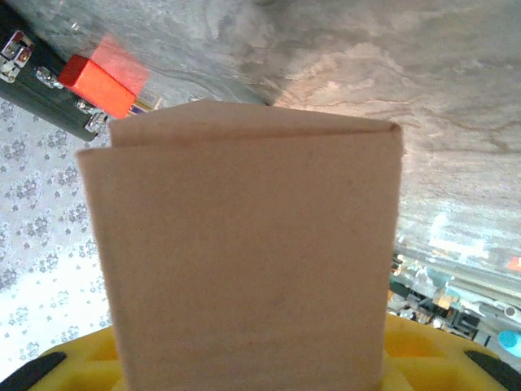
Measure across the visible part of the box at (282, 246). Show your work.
Actual size ≈ 4.6 cm
Opposite edges: (98, 246), (393, 246)
Size in pixels = 393 - 98 = 295 px
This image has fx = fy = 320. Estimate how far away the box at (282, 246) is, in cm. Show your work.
Distance from the camera = focal length × actual size / size in pixels = 320 × 4.6 / 295 = 5.0 cm
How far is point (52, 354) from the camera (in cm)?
6.3
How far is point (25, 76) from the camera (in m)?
0.287
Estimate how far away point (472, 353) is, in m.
0.061
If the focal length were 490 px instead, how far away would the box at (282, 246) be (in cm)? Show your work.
Distance from the camera = focal length × actual size / size in pixels = 490 × 4.6 / 295 = 7.6 cm
